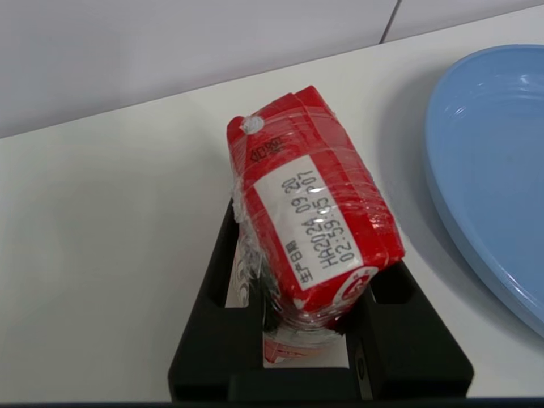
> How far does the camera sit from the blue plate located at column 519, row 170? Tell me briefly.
The blue plate located at column 519, row 170 sits about 194 millimeters away.
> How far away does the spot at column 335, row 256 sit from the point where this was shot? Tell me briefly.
Roughly 74 millimeters from the viewpoint.
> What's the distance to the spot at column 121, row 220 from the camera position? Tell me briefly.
Its depth is about 157 millimeters.
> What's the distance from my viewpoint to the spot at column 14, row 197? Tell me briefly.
156 millimeters from the camera.
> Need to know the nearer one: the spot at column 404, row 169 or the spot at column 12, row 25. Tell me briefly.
The spot at column 12, row 25 is closer.
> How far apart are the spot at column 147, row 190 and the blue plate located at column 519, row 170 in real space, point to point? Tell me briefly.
Best guess: 191 millimeters.
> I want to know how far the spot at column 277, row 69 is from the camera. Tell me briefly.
About 219 millimeters from the camera.
